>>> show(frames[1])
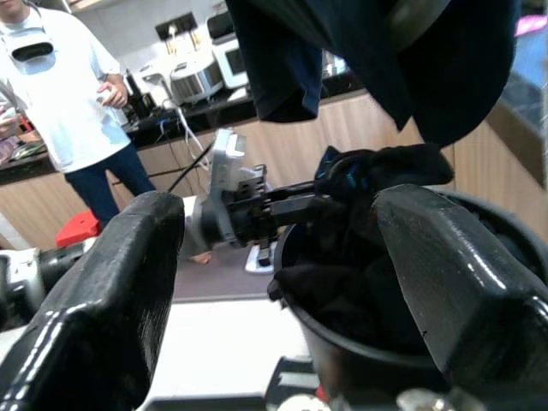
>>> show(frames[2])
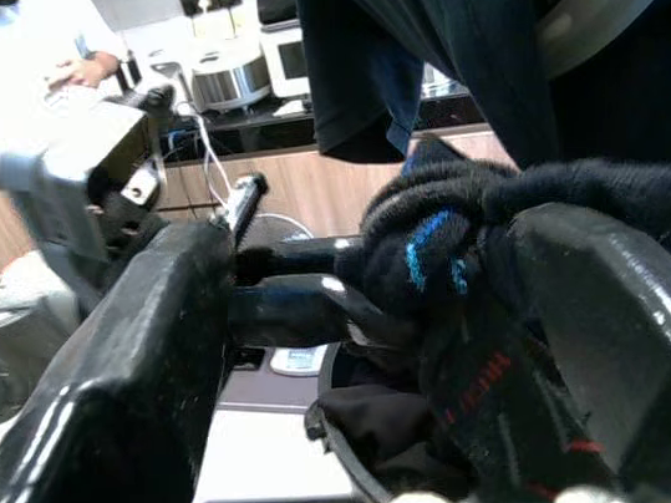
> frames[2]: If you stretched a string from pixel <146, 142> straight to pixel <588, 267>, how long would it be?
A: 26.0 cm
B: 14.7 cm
B
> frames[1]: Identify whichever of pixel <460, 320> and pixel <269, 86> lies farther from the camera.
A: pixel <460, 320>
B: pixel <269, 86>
B
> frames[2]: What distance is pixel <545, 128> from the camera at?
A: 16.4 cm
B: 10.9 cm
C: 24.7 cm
C
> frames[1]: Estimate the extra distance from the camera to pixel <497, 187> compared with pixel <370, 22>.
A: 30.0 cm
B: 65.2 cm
B
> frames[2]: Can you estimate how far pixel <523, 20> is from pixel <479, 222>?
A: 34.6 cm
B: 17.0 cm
B
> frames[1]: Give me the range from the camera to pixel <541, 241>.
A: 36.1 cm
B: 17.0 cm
A
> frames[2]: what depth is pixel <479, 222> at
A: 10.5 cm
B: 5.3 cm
A
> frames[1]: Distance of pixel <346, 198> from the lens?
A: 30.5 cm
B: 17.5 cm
A
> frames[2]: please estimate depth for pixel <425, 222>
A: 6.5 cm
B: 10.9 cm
B
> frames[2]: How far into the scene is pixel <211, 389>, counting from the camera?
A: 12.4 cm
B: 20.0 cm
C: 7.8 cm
C
